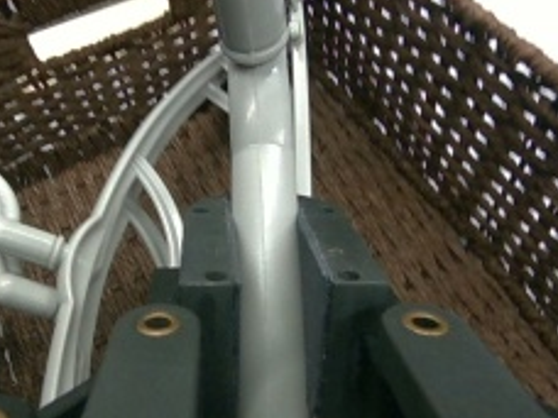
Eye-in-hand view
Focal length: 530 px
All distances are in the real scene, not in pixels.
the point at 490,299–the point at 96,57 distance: 248 mm
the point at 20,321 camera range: 261 mm
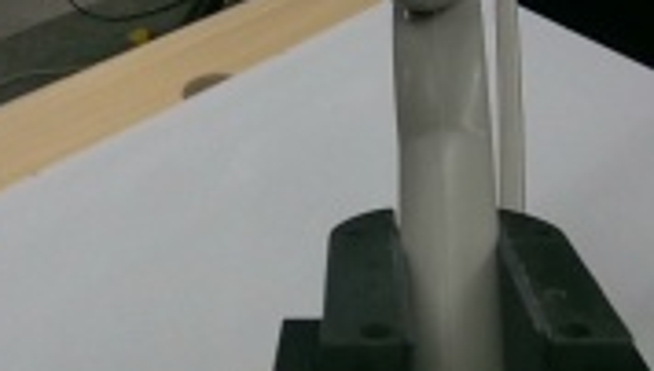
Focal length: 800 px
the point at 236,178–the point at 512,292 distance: 399 mm
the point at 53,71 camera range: 1688 mm
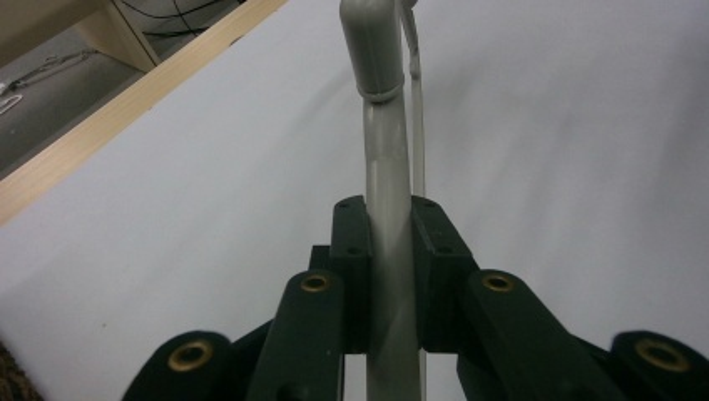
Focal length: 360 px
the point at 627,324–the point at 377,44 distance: 209 mm
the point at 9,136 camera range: 1523 mm
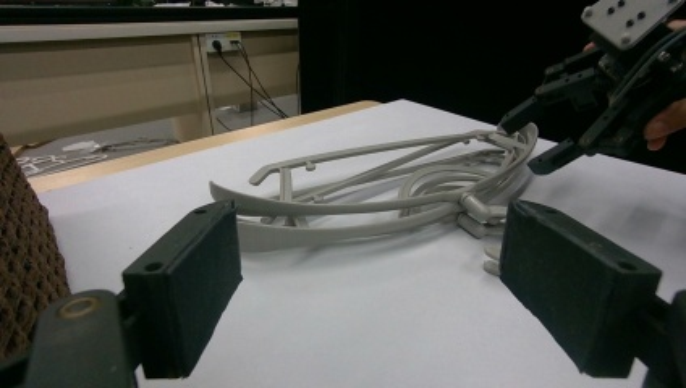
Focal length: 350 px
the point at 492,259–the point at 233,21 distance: 1657 mm
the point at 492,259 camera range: 295 mm
